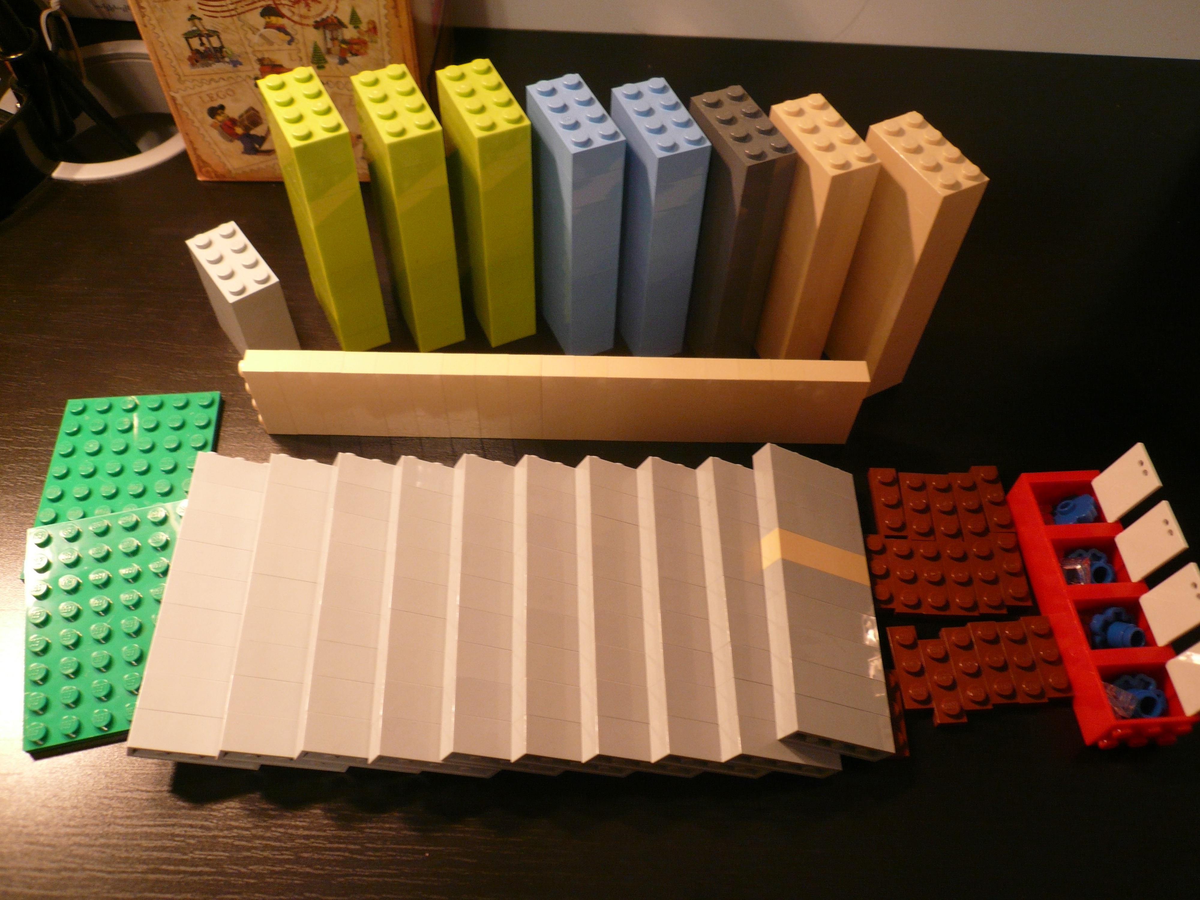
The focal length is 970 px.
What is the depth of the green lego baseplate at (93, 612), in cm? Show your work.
Endpoints: (104, 515), (99, 738)
Real size ≈ 6.1 cm
Size in pixels = √((104 - 99)² + (738 - 515)²) = 223 px
Depth = focal length · real size / size in pixels = 970 · 6.1 / 223 = 26.5 cm
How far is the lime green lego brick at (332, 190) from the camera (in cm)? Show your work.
Endpoints: (294, 68), (371, 348)
Real size ≈ 9.0 cm
Size in pixels = √((371 - 294)² + (348 - 68)²) = 290 px
Depth = focal length · real size / size in pixels = 970 · 9.0 / 290 = 30.1 cm
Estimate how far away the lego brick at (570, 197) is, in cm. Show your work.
Endpoints: (573, 73), (589, 354)
Real size ≈ 8.8 cm
Size in pixels = √((589 - 573)² + (354 - 73)²) = 281 px
Depth = focal length · real size / size in pixels = 970 · 8.8 / 281 = 30.4 cm
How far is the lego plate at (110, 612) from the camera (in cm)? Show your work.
Endpoints: (104, 516), (97, 739)
Real size ≈ 6.2 cm
Size in pixels = √((104 - 97)² + (739 - 516)²) = 223 px
Depth = focal length · real size / size in pixels = 970 · 6.2 / 223 = 27.0 cm
